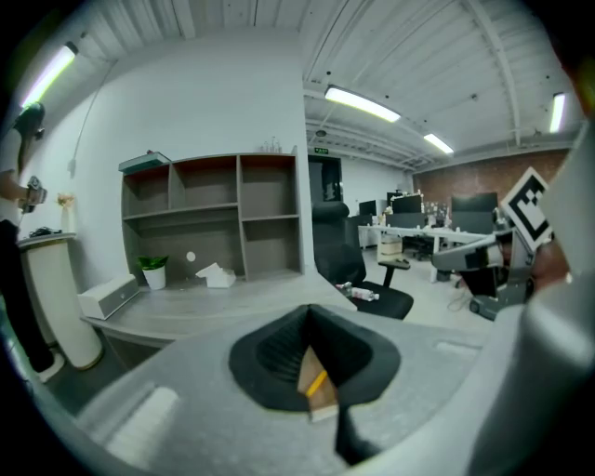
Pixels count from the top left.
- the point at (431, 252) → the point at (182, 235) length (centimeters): 387.1
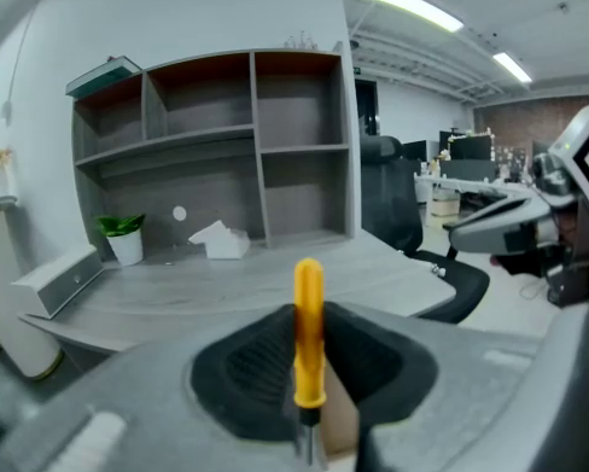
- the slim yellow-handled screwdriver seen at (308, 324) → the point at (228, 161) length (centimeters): 54.9
